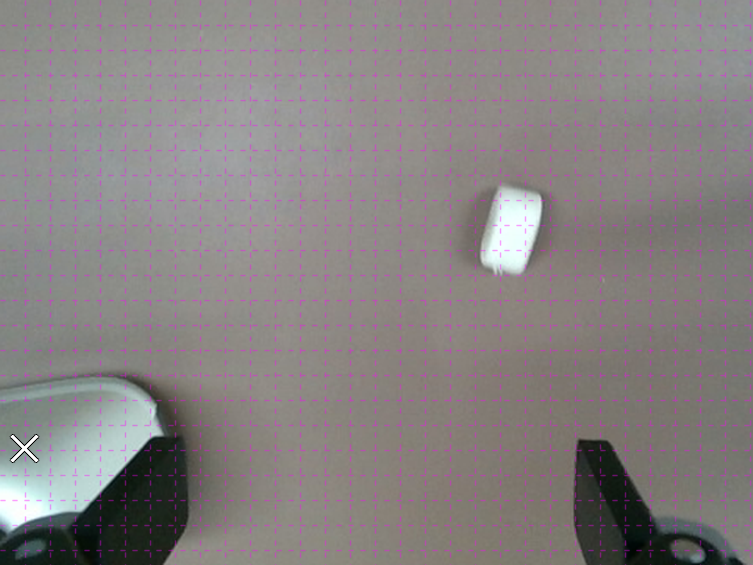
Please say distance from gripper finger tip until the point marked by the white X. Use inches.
15.2 inches
